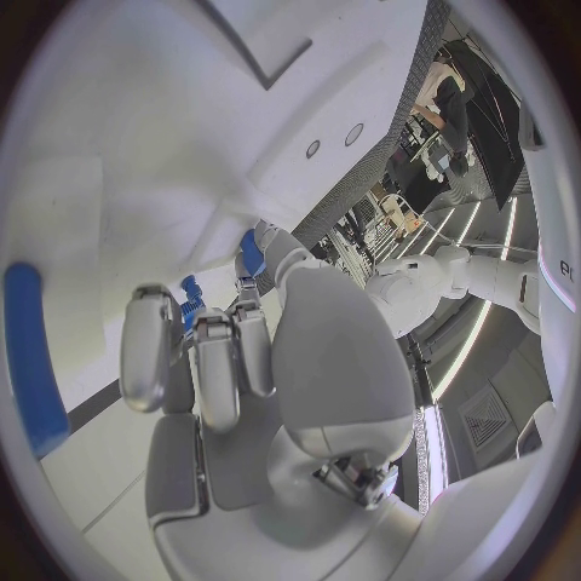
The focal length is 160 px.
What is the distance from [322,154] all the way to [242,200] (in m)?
0.075

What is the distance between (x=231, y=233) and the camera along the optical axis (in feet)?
0.414

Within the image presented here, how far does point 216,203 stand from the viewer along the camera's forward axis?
88 millimetres

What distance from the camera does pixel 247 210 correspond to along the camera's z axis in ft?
0.382

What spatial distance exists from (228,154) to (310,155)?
0.069 m

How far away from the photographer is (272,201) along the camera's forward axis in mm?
131

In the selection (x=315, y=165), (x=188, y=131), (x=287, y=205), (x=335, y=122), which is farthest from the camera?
(x=287, y=205)

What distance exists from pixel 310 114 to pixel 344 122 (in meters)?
0.041

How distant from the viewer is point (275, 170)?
97 millimetres

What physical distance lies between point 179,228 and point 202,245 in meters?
0.030

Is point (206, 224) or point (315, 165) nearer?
point (206, 224)

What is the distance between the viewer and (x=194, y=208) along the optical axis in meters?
0.078

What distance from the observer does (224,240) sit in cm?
12.7

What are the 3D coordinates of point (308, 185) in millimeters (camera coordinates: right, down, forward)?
(23, -85, 152)

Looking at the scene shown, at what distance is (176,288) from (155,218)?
3.01 inches

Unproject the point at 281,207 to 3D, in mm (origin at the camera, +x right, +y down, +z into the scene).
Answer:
(-4, -65, 151)

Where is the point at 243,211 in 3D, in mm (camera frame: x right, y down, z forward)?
(-31, -48, 115)

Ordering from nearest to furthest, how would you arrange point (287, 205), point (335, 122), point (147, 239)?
point (147, 239) < point (335, 122) < point (287, 205)

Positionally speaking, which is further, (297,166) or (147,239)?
(297,166)

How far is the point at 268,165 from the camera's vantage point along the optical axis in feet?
0.293

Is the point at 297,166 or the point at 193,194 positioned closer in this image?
the point at 193,194

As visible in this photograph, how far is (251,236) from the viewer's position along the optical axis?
0.443ft

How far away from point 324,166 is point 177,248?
5.49 inches
